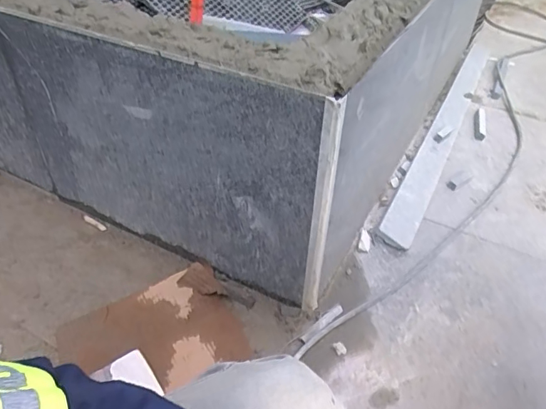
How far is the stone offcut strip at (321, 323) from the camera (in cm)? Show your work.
Edge pixels: (302, 340), (341, 305)
Actual span ≈ 8.7 cm
Apparent span = √((341 - 302)² + (340 - 305)²) = 52 px
Focal length ≈ 450 px
Depth = focal length × actual span / apparent span = 450 × 8.7 / 52 = 75.3 cm
